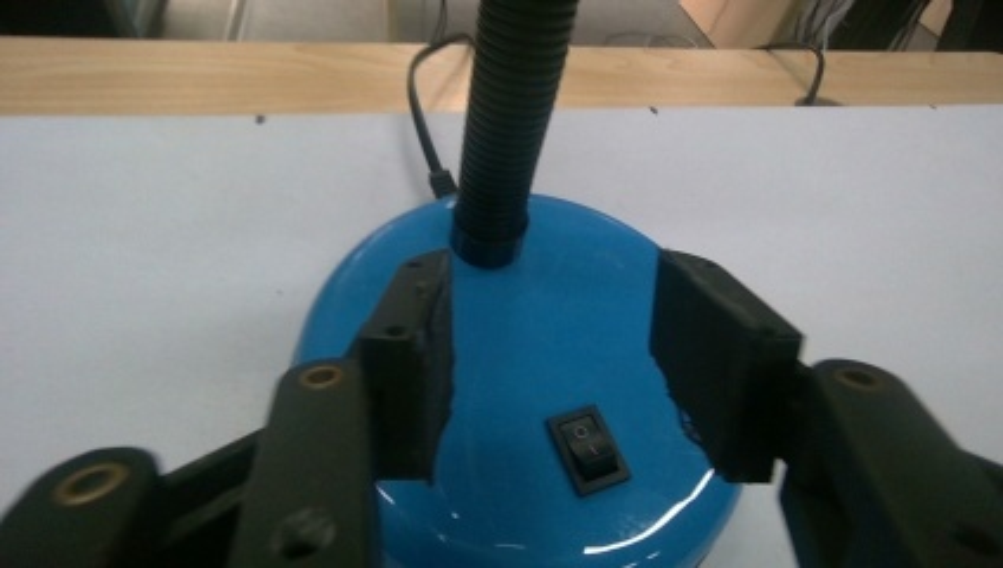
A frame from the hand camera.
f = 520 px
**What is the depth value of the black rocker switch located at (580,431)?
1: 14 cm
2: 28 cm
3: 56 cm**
1

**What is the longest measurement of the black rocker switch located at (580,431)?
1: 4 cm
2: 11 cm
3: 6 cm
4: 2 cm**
4

